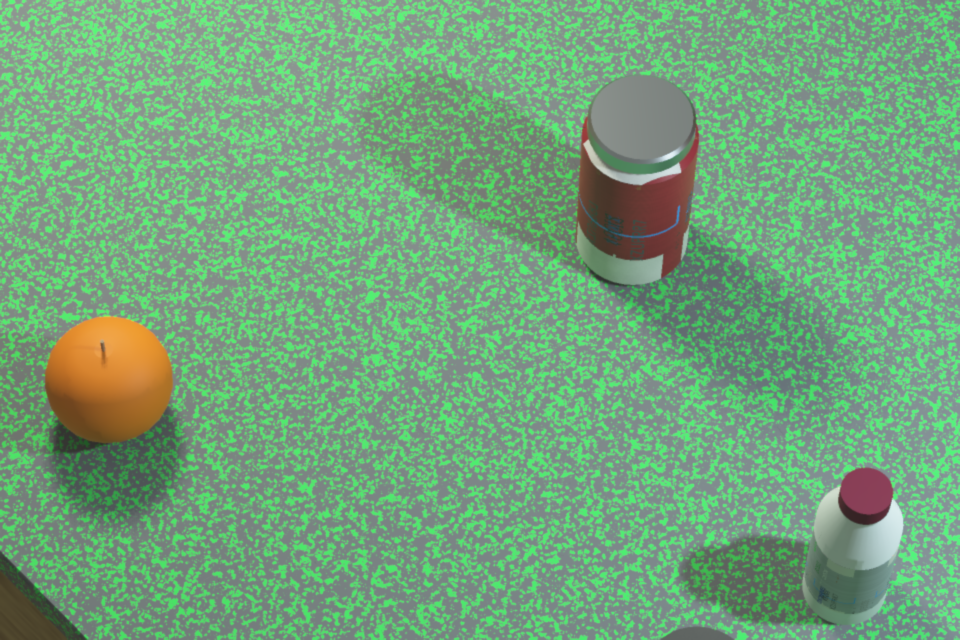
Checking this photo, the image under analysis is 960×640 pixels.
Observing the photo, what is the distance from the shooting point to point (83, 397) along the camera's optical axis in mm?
1916

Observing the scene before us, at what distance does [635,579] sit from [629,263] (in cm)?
20.6

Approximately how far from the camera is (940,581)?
6.315ft

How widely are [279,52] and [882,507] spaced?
1.808 feet

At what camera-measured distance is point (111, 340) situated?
1925mm

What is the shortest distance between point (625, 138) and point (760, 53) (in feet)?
0.778

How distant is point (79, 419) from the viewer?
1.924m

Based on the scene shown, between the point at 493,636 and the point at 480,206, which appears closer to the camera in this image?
the point at 493,636

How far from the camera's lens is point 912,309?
202.3 cm

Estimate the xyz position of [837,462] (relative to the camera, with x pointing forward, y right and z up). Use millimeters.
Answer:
(1966, 218, -87)

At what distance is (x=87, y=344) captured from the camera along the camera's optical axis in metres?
1.924

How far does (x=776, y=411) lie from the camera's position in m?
1.984

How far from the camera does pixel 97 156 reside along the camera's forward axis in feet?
6.817

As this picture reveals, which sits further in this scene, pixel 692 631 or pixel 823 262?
pixel 823 262

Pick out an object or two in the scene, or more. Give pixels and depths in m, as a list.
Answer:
- jar (636, 179): 1.925 m

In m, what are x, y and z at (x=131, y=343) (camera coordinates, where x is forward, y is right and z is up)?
(1.926, -0.209, -0.014)

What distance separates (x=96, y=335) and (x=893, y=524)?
1.595 feet
